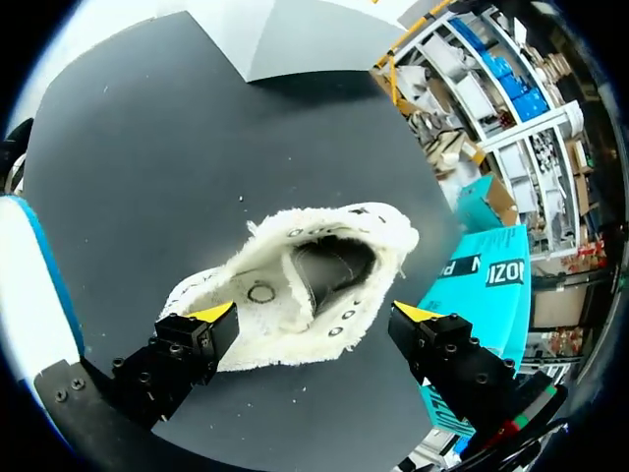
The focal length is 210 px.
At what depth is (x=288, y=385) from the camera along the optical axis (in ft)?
0.586

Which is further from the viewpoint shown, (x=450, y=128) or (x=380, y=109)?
(x=450, y=128)

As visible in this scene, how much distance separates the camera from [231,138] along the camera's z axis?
0.648 feet

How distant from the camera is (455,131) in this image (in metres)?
1.151

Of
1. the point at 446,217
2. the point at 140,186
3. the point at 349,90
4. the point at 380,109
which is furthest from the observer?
the point at 446,217

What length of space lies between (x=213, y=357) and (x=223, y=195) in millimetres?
154

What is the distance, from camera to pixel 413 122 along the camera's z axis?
1.363m

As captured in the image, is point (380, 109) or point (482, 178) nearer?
point (380, 109)

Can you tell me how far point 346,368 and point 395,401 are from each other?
148 mm

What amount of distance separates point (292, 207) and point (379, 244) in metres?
0.102

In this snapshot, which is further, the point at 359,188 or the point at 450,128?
the point at 450,128

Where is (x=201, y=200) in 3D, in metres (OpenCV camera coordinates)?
(-0.109, -0.032, 0.176)

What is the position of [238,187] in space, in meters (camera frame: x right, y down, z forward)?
(-0.077, -0.046, 0.194)

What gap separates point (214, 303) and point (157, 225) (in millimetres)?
97

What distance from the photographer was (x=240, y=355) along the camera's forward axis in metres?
0.128

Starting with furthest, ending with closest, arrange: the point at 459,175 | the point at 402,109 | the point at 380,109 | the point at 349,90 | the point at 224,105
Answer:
1. the point at 402,109
2. the point at 459,175
3. the point at 380,109
4. the point at 349,90
5. the point at 224,105

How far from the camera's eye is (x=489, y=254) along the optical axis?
255 mm

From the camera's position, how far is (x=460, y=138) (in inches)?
46.92

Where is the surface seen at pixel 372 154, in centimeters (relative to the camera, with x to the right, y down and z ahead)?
(8.5, -11.7, 28.6)

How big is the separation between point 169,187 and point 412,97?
7.647 feet

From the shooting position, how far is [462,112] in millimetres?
1576

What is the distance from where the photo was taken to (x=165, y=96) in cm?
16.4

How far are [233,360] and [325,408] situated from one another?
158mm
